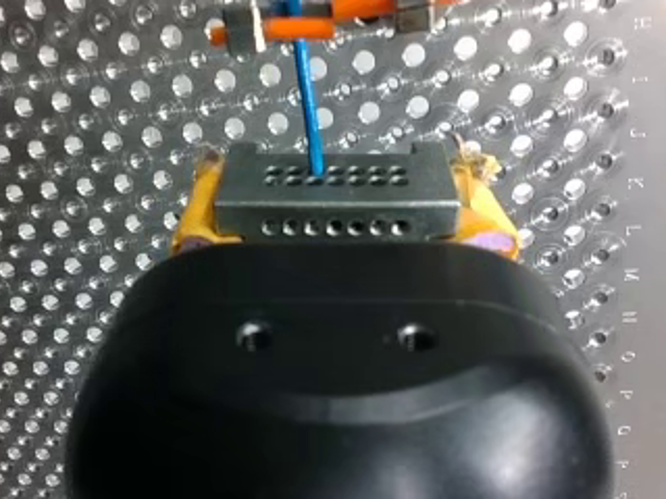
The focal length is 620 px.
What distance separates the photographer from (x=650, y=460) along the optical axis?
0.305 metres

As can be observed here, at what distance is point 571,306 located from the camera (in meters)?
0.283

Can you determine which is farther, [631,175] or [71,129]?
[71,129]

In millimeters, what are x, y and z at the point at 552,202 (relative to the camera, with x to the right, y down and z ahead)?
(92, -20, 266)

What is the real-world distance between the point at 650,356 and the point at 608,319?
0.026 meters

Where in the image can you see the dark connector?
[331,192]

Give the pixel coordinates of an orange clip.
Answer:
[331,25]

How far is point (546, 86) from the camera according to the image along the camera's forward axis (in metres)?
0.249

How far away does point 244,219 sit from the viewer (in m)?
0.125

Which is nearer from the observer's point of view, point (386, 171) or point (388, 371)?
point (388, 371)

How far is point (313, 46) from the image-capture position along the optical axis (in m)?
0.259

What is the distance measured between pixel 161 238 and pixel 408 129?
0.133 metres

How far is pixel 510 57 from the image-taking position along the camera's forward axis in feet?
0.812

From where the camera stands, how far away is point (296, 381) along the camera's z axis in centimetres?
7.3

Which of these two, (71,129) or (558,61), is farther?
(71,129)

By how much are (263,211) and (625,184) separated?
19.0cm

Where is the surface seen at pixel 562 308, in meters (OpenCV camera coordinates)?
(0.103, 0.027, 0.284)

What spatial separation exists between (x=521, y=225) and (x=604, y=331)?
0.063 meters

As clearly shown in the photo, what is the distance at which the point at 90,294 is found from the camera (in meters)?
0.325
